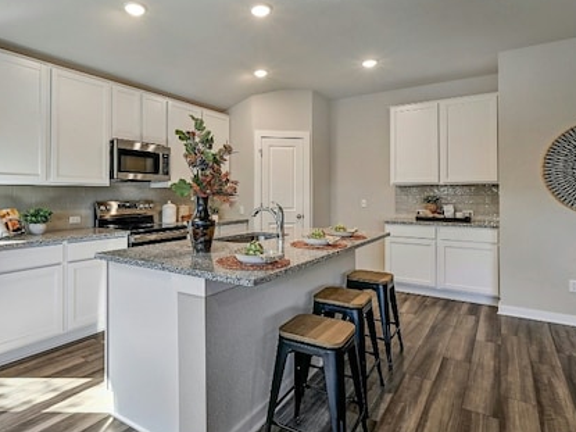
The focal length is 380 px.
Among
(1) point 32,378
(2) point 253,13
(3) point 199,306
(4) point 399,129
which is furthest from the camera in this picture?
(4) point 399,129

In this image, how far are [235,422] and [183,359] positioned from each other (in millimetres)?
474

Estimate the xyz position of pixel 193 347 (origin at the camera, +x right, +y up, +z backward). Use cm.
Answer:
(-45, -62, -178)

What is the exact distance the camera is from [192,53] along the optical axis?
3.69m

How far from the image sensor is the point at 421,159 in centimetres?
499

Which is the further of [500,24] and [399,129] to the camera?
[399,129]

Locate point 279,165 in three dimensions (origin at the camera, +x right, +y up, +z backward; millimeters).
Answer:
(-146, 712, -5269)

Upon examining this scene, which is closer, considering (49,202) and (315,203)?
(49,202)

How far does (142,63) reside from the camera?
3.69m

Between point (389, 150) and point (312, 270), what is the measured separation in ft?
10.5

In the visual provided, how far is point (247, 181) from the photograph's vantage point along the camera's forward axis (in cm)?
526

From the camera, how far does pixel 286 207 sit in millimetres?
5315

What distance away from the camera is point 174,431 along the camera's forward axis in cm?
196

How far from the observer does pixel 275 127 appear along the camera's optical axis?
5244 millimetres

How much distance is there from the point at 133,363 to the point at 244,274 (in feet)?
3.19

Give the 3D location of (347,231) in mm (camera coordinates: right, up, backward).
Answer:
(456, -112, -3142)

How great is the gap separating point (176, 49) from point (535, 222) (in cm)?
400

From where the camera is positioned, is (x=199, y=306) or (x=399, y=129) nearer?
(x=199, y=306)

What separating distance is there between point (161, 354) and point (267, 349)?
2.02 ft

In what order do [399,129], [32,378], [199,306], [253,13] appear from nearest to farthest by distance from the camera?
[199,306]
[32,378]
[253,13]
[399,129]

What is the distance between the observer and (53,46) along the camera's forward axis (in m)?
3.05

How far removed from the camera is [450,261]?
471 cm

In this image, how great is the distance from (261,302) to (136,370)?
0.79 meters
